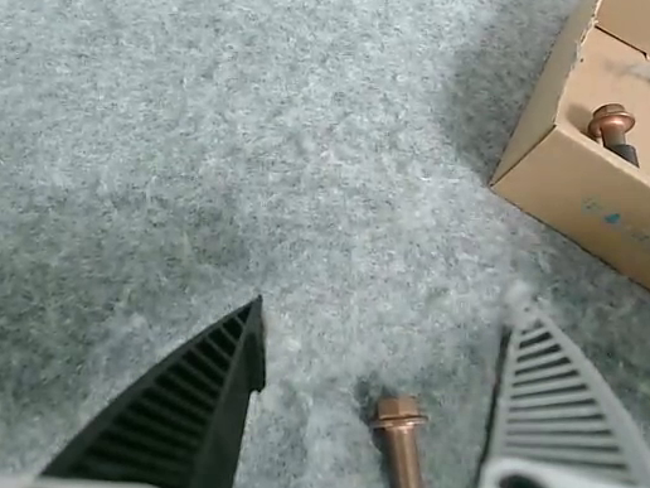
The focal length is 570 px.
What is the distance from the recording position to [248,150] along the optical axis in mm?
233

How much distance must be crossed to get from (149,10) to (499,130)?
17.2cm

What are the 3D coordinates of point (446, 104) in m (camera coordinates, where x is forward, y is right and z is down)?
(0.275, 0.058, -0.067)

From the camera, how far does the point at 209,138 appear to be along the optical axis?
9.07 inches

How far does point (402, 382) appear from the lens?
0.209 metres

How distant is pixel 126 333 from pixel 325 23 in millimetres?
177

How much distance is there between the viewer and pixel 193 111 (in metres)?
0.234

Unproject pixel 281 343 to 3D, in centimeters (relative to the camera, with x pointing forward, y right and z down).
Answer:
(20.2, -1.5, 3.5)

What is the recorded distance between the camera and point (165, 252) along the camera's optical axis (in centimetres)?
20.4

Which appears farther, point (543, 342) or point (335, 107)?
point (335, 107)

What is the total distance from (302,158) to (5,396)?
138 millimetres

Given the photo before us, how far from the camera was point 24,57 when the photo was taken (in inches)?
8.78

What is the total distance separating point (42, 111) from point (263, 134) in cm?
8.7

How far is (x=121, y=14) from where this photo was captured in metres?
0.245

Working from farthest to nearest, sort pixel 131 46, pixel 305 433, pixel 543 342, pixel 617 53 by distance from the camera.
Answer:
pixel 617 53, pixel 131 46, pixel 305 433, pixel 543 342

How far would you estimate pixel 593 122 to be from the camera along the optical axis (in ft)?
0.933

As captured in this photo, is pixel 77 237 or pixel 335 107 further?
pixel 335 107
